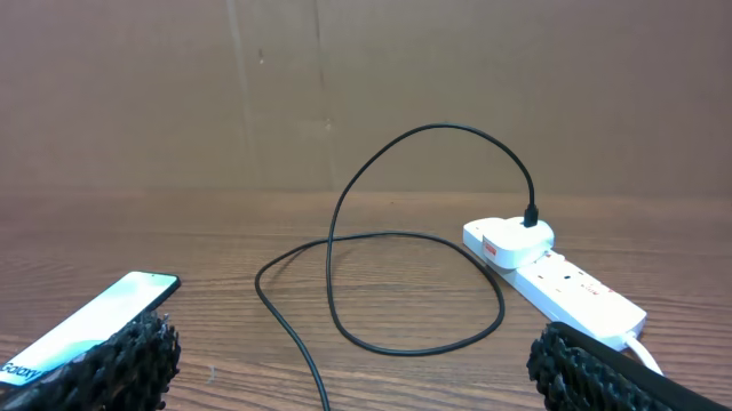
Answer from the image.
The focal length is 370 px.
To line up with the phone at x=138, y=292, the gripper must shift left.
In the pointing direction, the distance still to close between the jaws and the phone at x=138, y=292 is 10.2 in.
